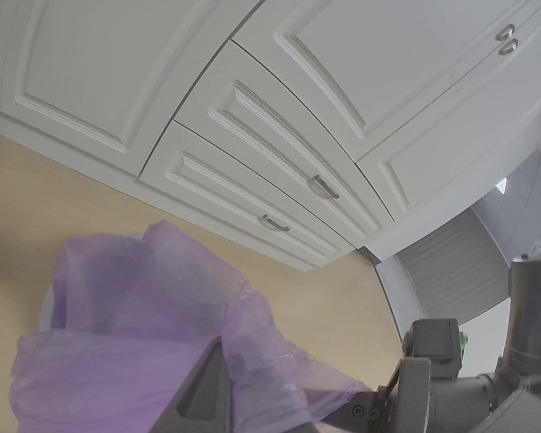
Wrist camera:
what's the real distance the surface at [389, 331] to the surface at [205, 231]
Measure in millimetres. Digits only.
1848

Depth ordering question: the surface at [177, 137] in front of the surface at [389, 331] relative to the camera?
yes

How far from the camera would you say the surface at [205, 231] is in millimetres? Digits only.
631

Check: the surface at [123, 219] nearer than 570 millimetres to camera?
yes

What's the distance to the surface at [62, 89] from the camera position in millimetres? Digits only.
246

